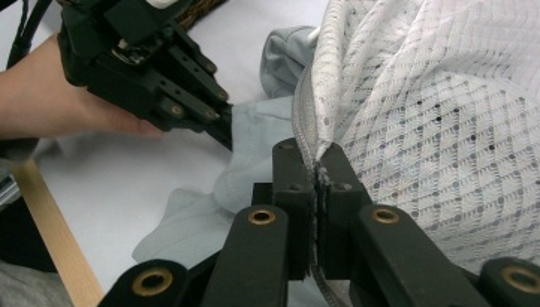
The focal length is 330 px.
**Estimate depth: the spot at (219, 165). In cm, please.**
The spot at (219, 165) appears at a camera distance of 25.0 cm.

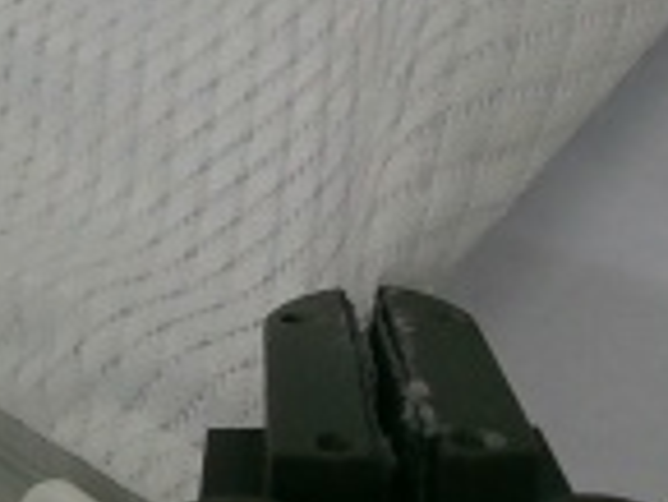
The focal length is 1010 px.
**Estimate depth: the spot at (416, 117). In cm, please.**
The spot at (416, 117) appears at a camera distance of 11.5 cm.

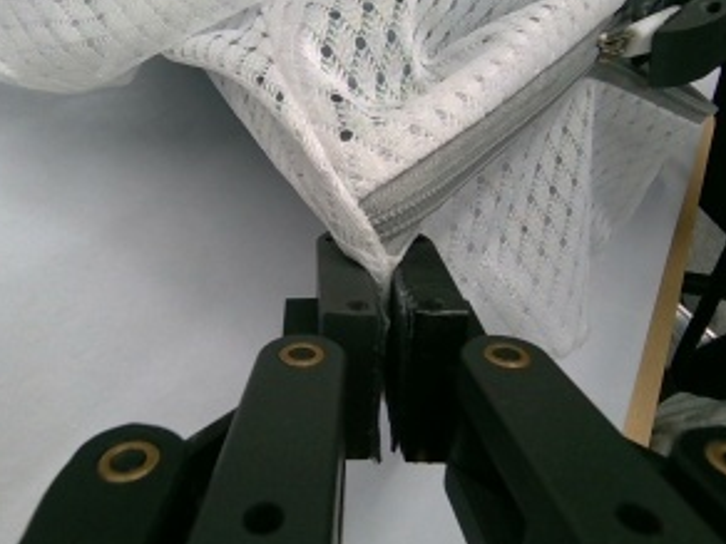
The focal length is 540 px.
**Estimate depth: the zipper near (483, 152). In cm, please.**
The zipper near (483, 152) appears at a camera distance of 11.5 cm.

